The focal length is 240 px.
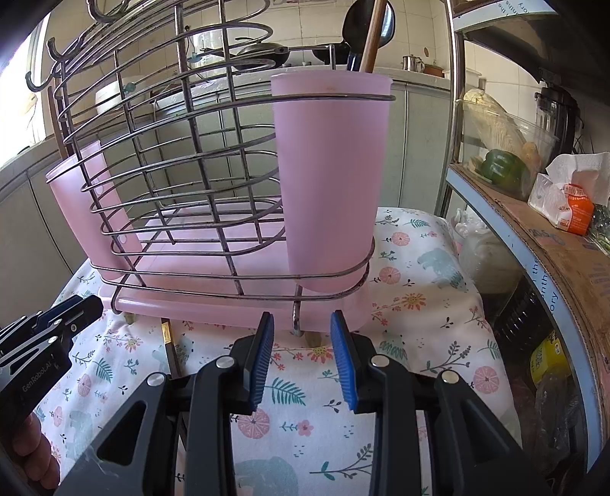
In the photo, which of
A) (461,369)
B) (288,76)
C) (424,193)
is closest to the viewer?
(288,76)

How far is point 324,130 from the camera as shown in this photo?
8.3cm

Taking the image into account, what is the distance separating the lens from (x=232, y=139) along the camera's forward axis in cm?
89.0

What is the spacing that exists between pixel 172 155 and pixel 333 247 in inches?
45.85

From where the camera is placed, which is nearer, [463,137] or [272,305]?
[272,305]

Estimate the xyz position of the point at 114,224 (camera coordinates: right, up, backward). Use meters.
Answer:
(-0.169, 0.031, -0.158)

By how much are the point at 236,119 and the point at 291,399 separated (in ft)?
0.603

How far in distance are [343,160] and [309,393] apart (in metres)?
0.136

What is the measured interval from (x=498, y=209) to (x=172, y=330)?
18.18 inches

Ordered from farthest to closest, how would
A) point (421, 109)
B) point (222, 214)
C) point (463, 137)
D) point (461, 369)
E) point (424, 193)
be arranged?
point (424, 193), point (421, 109), point (463, 137), point (222, 214), point (461, 369)

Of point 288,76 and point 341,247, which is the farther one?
point 341,247

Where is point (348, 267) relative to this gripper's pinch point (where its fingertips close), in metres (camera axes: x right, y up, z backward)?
(0.025, 0.032, -0.006)

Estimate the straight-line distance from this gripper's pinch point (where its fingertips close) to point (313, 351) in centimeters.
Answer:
4.3

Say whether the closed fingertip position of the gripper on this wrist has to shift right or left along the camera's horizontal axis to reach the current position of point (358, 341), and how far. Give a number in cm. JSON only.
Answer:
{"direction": "right", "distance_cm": 2.2}

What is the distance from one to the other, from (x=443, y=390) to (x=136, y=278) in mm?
232

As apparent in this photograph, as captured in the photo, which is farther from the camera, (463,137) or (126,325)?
(463,137)

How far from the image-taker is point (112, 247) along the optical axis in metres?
0.151

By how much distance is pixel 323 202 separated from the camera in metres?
0.108

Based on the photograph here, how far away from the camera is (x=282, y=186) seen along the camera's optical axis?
11.3 centimetres

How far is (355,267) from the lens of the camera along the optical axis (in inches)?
5.32

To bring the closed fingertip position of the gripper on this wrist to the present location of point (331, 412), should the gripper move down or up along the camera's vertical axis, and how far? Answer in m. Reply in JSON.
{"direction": "down", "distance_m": 0.058}

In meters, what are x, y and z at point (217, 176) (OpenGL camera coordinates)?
(-0.410, 0.392, -1.011)

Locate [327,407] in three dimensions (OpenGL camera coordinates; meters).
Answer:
(0.015, -0.092, -0.126)

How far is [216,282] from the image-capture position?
0.165 metres

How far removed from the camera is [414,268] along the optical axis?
0.670 ft

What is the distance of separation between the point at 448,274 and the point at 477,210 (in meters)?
0.273

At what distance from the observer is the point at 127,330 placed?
173 mm
